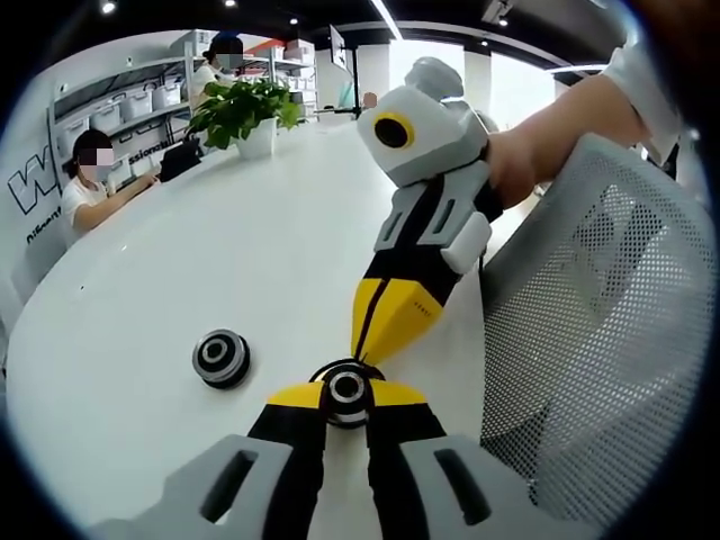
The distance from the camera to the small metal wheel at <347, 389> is 12.1cm.
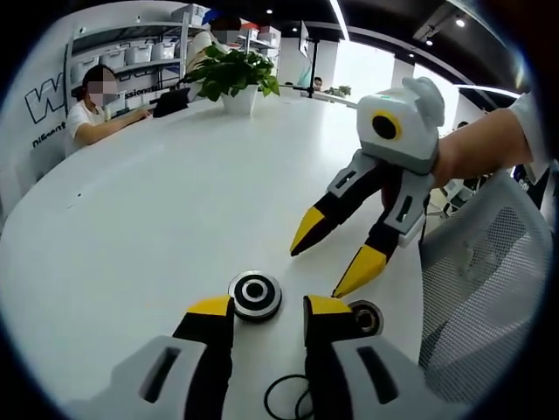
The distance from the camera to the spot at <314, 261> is 18.3cm.
